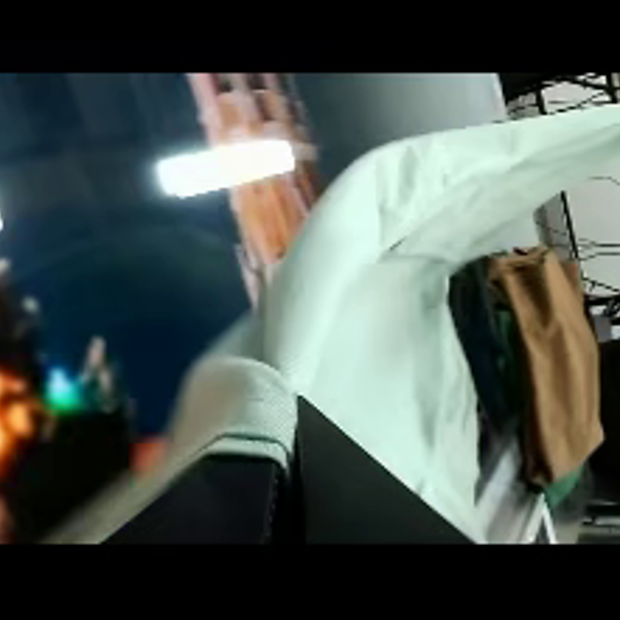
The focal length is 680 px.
Q: Please identify which of the surface at (338, 444) and the surface at (542, 312) is nearest the camera.
A: the surface at (338, 444)
Q: which one closer to camera, the surface at (105, 172) or the surface at (265, 225)?
A: the surface at (105, 172)
Q: distance from camera to the surface at (46, 461)? Roughly is fine.
A: 33 centimeters
Q: From this vantage point, how far off is the surface at (590, 360)? Roughly is fine.
A: 102 centimeters
Q: Find the distance between the surface at (12, 503) and the camera. Roughly is fine.
A: 31 centimeters
Q: The surface at (105, 172) is how far from the surface at (12, 503)? Roughly is fine.
A: 19 centimeters
Q: The surface at (265, 225) and the surface at (46, 461): distance? Roughly is fine.
A: 25 centimeters
